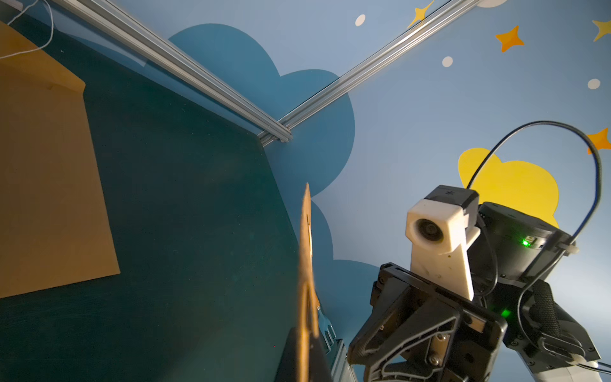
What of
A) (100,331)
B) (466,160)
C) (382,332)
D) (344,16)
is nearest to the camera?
(382,332)

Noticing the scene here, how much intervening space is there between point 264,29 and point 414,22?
0.404 meters

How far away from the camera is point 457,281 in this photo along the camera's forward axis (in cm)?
16.7

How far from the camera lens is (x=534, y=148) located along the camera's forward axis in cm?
54.0

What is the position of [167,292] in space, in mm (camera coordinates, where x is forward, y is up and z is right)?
(277, -129, -186)

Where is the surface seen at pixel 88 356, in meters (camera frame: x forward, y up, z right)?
(0.190, -0.148, -0.209)

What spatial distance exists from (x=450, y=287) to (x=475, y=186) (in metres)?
0.525

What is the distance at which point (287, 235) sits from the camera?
0.640m

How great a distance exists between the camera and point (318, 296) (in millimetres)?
704

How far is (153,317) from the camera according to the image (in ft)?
0.822

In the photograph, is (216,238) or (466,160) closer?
(216,238)

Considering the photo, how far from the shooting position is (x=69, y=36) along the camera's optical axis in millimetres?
308

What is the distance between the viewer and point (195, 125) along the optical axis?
47.0 cm

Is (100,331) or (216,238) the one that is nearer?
(100,331)

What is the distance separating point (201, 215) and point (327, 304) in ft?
1.689

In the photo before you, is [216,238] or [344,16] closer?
[216,238]

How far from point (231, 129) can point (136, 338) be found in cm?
48.2

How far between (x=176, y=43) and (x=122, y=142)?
203mm

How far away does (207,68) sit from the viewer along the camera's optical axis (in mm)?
464

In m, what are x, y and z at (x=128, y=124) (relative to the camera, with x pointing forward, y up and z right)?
(0.329, 0.093, -0.269)

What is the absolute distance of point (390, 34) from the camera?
59.2 cm

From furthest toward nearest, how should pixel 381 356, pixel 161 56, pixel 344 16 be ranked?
1. pixel 344 16
2. pixel 161 56
3. pixel 381 356

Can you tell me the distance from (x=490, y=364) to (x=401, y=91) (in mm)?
639
